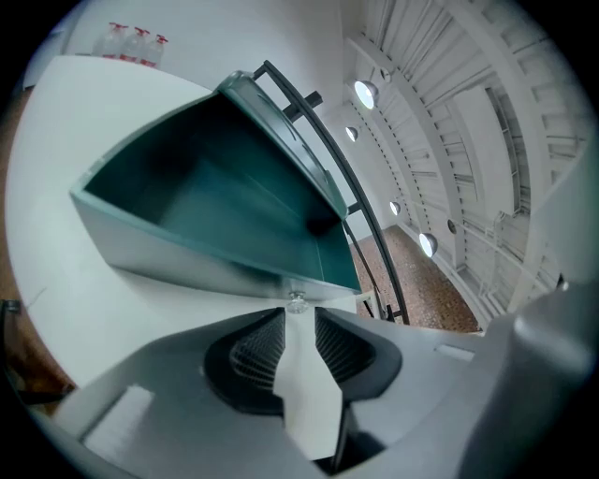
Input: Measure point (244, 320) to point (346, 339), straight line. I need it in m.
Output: 0.063 metres
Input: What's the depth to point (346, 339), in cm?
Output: 7.0 centimetres
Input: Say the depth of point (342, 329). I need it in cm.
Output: 7.4 centimetres
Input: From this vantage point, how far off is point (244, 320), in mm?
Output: 79 millimetres
